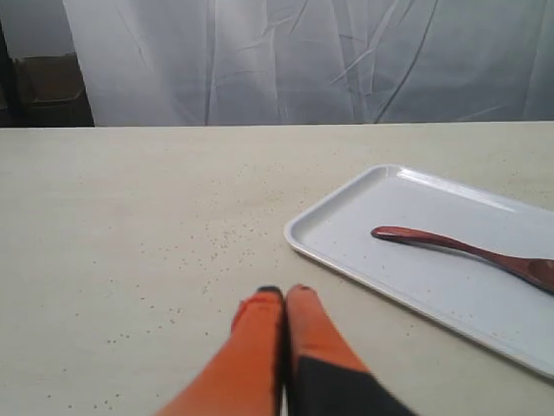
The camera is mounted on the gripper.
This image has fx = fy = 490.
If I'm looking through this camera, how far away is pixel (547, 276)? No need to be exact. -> 0.38 m
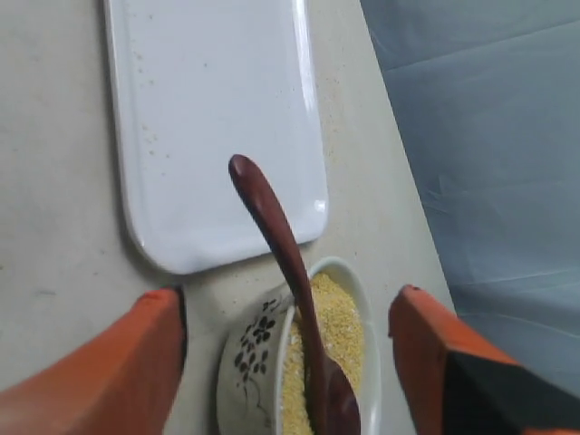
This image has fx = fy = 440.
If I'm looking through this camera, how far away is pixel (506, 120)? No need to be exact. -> 0.66 m
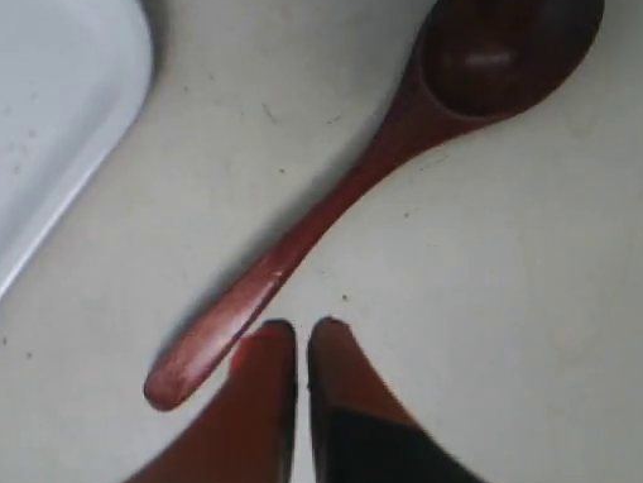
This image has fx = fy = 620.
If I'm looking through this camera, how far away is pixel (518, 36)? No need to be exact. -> 0.17 m
